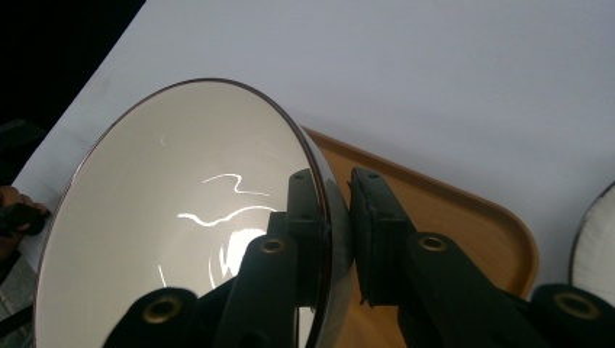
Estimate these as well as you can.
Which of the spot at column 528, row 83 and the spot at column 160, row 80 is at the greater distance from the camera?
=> spot at column 160, row 80
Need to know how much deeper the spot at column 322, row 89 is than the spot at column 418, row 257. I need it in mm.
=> 244
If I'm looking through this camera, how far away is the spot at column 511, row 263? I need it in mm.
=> 201
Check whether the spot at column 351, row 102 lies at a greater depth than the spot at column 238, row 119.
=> Yes.
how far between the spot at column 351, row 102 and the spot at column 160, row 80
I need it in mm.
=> 261
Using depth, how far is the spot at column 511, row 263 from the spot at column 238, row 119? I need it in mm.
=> 191
